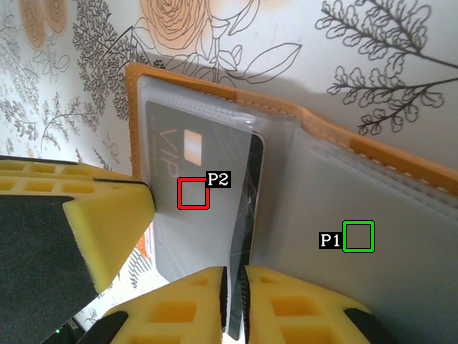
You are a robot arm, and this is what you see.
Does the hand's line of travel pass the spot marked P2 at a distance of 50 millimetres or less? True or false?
true
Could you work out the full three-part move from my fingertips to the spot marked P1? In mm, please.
30 right / 28 up / 14 back
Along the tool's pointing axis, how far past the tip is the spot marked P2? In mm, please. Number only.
22
